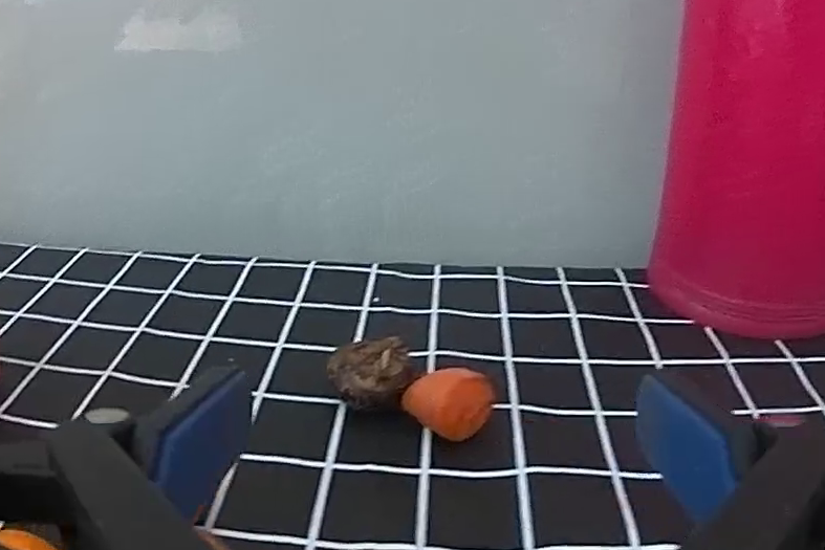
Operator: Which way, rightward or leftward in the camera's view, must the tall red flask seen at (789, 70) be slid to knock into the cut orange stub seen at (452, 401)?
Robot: Leftward
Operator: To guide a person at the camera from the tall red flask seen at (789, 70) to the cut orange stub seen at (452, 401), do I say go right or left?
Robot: Left
